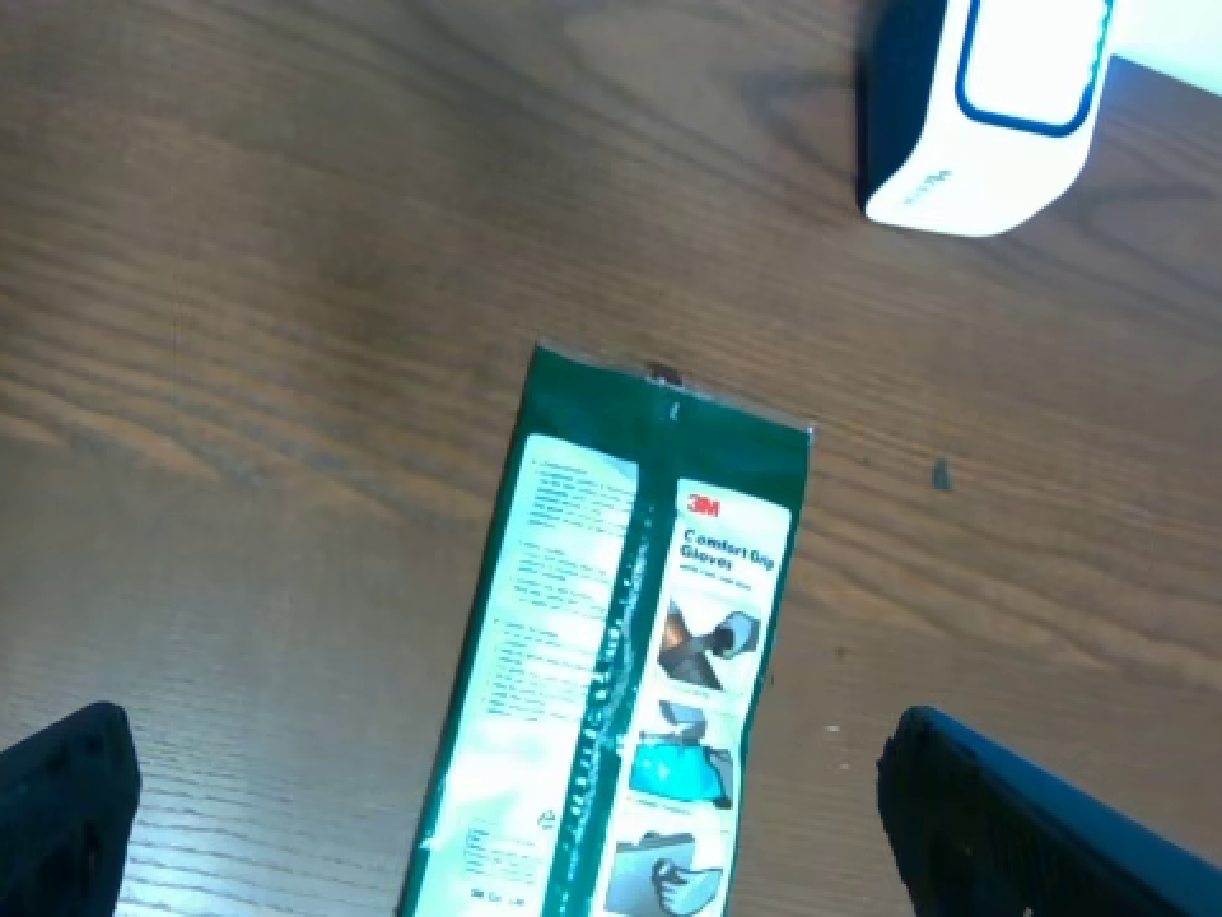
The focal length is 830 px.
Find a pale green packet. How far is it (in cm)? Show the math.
Pixel: (612, 673)
Opposite edges: (469, 630), (753, 698)
Apparent size = sqrt((753 - 469)^2 + (698 - 630)^2) = 292 px
Real size: about 12.9 cm
Depth = focal length * real size / apparent size = 830 * 12.9 / 292 = 36.7 cm
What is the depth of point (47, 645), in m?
0.32
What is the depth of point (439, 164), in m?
0.38
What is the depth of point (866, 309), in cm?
42.1
